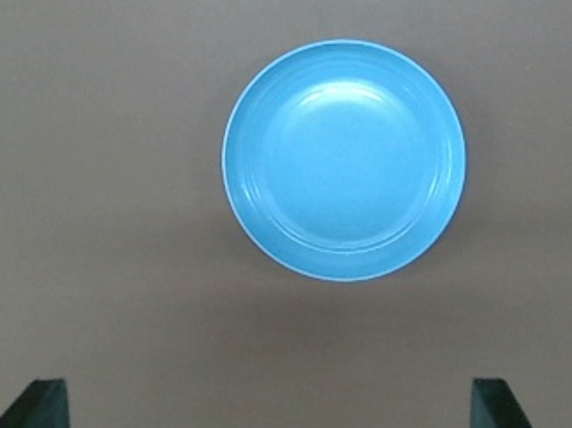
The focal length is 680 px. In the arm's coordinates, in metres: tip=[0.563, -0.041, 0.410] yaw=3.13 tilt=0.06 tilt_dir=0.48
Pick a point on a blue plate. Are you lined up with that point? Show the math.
Blue plate: pixel (342, 138)
Where the gripper would land: (329, 153)
Error right in the picture ≈ 0.011 m
Error up in the picture ≈ 0.013 m
Picture right, in the arm's axes = (cos(yaw), sin(yaw)) = (cos(3.13), sin(3.13)) = (-1.000, 0.012)
Picture up, in the arm's axes = (-sin(yaw), cos(yaw)) = (-0.012, -1.000)
Move = error right * picture right + error up * picture up = 0.011 * (-1.000, 0.012) + 0.013 * (-0.012, -1.000) = (-0.011, -0.013) m
Goal = tip + move = (0.563, -0.041) + (-0.011, -0.013) = (0.552, -0.054) m
Length of the move = sqrt((-0.011)^2 + (-0.013)^2) = 0.017 m
Lined up (within 0.02 m)? 0.017 < 0.02, so yes
